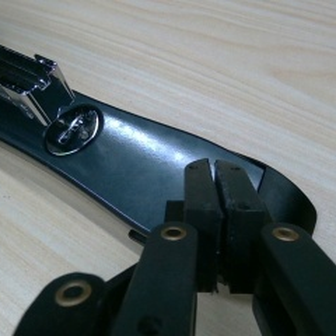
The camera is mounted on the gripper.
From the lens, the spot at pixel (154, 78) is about 17.0 cm away.
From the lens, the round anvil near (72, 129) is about 13.4 cm away.
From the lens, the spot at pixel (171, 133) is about 13.0 cm away.
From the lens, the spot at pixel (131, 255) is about 12.2 cm away.
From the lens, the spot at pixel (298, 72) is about 15.9 cm away.
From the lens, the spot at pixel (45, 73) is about 12.0 cm away.
